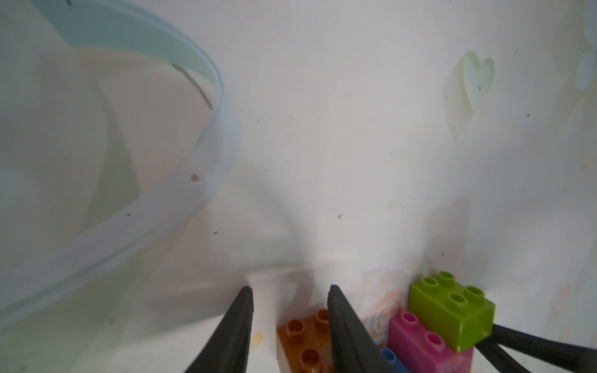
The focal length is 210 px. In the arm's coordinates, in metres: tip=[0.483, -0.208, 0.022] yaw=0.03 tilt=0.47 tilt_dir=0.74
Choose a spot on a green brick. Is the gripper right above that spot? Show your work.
Green brick: pixel (452, 308)
Spot straight below the gripper: (281, 277)
Offset right in the picture ≈ 0.099 m
Offset up in the picture ≈ -0.027 m
Picture right, in the arm's axes = (cos(yaw), sin(yaw)) = (cos(0.03), sin(0.03)) = (1.000, 0.030)
Picture up, in the arm's axes = (-sin(yaw), cos(yaw)) = (-0.030, 1.000)
Move = offset right * picture right + offset up * picture up = 0.099 * (1.000, 0.030) + (-0.027) * (-0.030, 1.000) = (0.100, -0.024) m
Goal = tip + move = (0.483, -0.208) + (0.100, -0.024) = (0.583, -0.232) m
Length of the move = sqrt(0.100^2 + (-0.024)^2) = 0.103 m
Lined up (within 0.02 m)? 0.103 >= 0.02, so no
